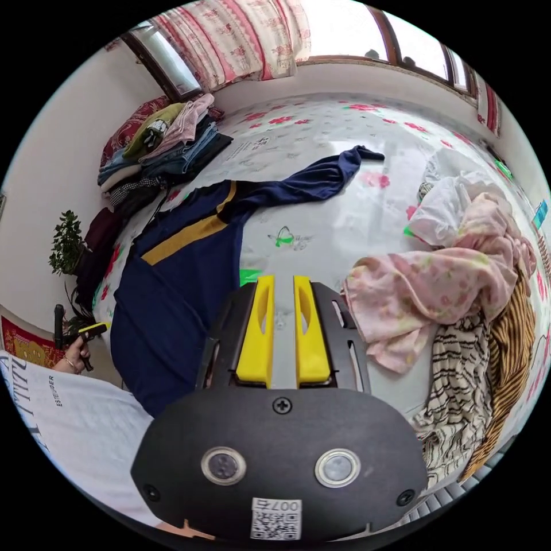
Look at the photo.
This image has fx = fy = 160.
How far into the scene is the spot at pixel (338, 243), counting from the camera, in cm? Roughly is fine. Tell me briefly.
35 cm from the camera.
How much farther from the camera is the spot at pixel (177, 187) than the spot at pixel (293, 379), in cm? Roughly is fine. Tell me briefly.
Roughly 50 cm farther from the camera.
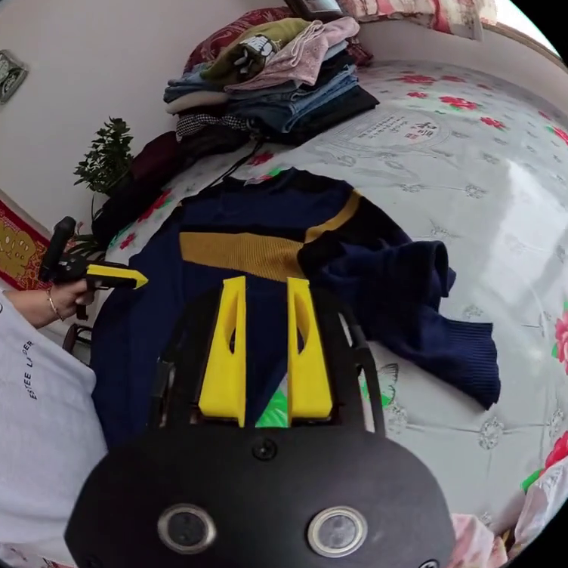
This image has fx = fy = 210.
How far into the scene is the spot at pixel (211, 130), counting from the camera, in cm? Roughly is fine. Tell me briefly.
87 cm from the camera.
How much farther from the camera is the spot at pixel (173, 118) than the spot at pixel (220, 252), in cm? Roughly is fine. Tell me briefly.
Roughly 92 cm farther from the camera.
